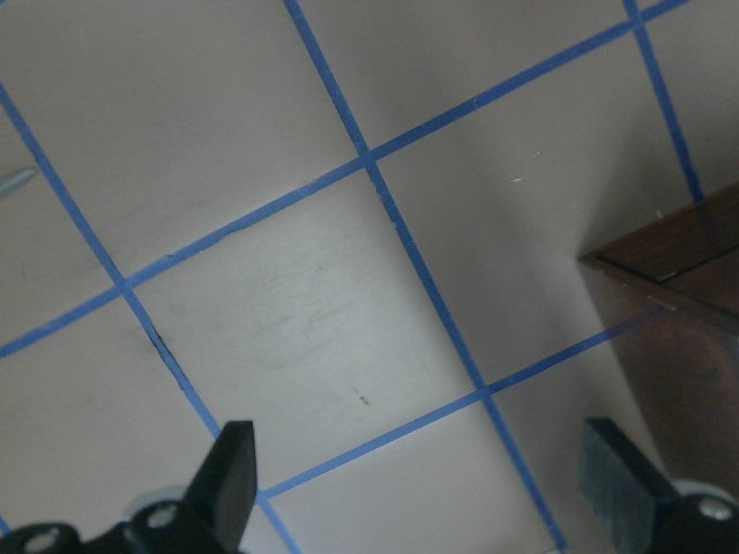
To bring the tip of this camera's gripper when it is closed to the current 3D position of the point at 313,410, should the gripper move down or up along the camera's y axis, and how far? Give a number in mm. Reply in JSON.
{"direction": "down", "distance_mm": 66}

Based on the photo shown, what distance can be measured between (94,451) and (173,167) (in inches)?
10.92

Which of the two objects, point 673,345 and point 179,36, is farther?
point 179,36

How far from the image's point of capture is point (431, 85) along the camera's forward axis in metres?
0.43

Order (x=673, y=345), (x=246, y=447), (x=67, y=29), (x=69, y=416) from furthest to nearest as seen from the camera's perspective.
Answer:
(x=69, y=416), (x=67, y=29), (x=673, y=345), (x=246, y=447)

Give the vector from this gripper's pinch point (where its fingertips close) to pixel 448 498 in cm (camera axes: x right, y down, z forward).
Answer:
(5.9, 15.5, 35.0)

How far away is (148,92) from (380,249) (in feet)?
0.75

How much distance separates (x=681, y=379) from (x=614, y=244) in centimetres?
13.3

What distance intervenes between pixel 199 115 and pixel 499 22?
254 millimetres

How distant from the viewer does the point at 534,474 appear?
0.51m

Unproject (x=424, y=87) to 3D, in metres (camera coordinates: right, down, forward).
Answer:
(0.040, -0.153, 0.435)

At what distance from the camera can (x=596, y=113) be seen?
0.44 m

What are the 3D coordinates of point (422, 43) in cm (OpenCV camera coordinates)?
(3.8, -18.6, 42.8)

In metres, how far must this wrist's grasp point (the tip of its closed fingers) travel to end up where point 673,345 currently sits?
0.28

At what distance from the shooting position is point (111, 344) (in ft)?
1.57

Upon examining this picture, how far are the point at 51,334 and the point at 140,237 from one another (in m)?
0.12

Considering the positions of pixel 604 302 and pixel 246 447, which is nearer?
pixel 246 447

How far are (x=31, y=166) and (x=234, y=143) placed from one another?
172 millimetres

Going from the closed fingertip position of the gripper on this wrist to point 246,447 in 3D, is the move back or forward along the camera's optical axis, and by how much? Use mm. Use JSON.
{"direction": "back", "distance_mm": 23}

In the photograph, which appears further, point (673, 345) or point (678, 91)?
point (678, 91)

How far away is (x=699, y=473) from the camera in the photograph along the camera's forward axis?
0.44 m

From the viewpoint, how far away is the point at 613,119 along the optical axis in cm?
44.1

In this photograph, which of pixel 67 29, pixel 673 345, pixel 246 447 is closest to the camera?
pixel 246 447

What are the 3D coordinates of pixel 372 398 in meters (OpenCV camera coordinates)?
(-0.002, 0.113, 0.490)

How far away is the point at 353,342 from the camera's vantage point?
47.8 cm

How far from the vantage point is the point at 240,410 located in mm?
491

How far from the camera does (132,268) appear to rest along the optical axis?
464mm
